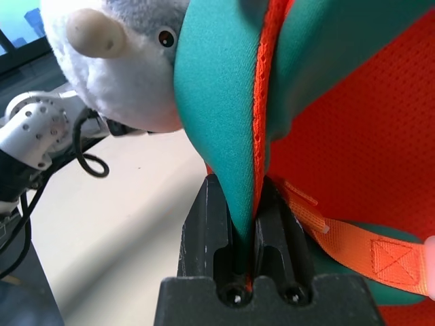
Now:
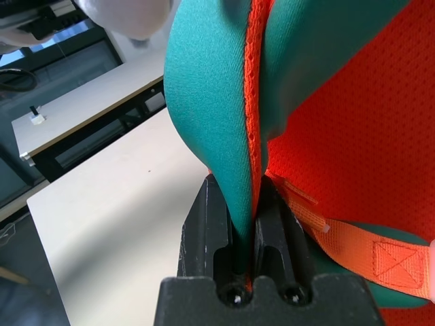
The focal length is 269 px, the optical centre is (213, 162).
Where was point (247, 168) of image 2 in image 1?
moved
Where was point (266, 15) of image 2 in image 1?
moved
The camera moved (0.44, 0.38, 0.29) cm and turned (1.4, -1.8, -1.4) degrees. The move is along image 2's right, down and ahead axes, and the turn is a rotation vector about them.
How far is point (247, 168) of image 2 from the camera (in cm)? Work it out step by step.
Same point in image 1: it moved, so can't triangulate
Estimated depth ≈ 8.4 cm
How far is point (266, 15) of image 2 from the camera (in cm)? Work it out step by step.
Same point in image 1: it moved, so can't triangulate
Estimated depth ≈ 7.2 cm
